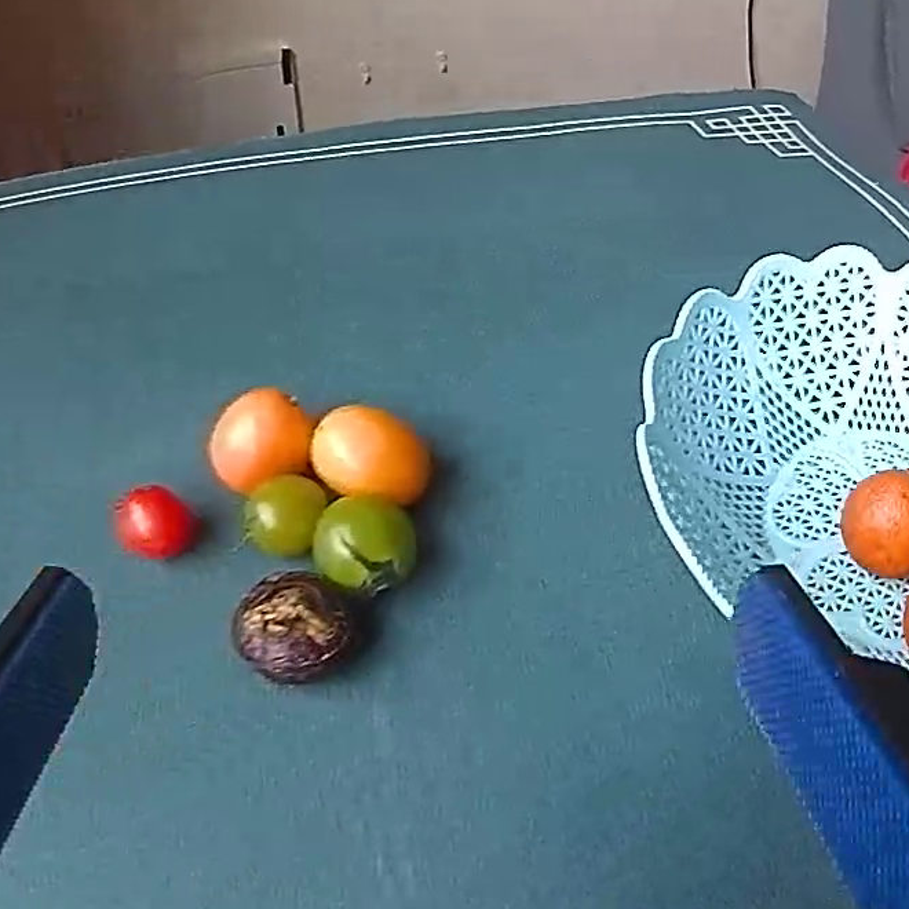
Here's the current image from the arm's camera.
Which direction should the red cherry tomato seen at 152,522 be nudged, left or right, to bring it sideways toward the green tomato seen at 365,540 in the picture? Right
If the arm picks up the larger orange seen at 358,453 and sets it down on the red cherry tomato seen at 152,522, is its sideways motion in the image rightward? No
